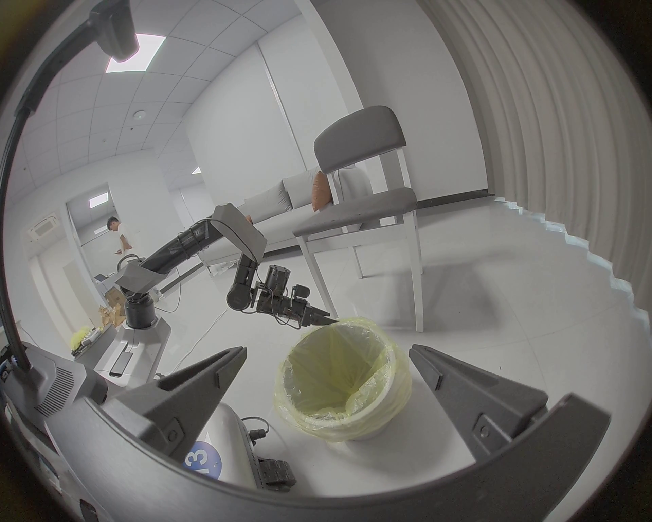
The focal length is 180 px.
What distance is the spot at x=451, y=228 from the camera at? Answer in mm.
1120 mm
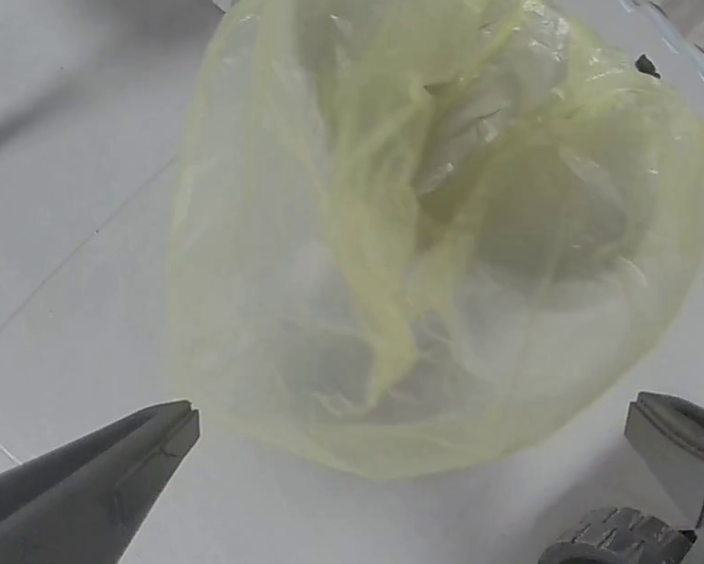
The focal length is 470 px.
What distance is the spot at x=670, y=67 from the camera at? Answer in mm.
932 mm
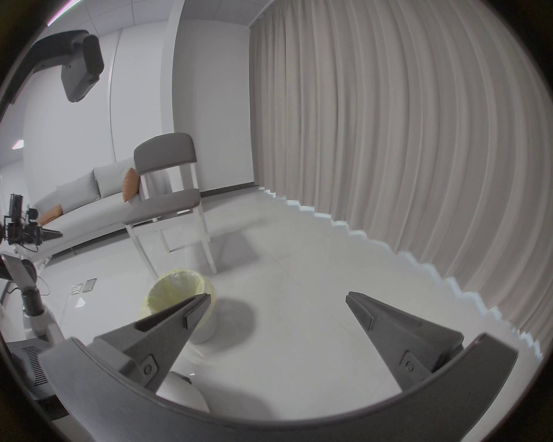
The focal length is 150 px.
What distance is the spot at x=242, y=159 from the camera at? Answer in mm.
2229 mm
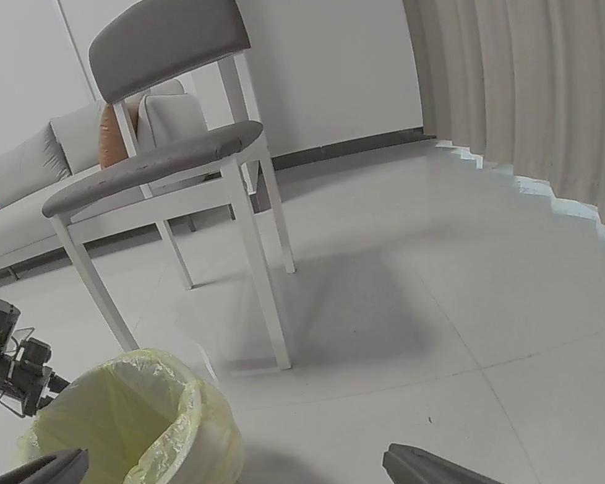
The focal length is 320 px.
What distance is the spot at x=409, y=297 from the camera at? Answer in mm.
741 mm
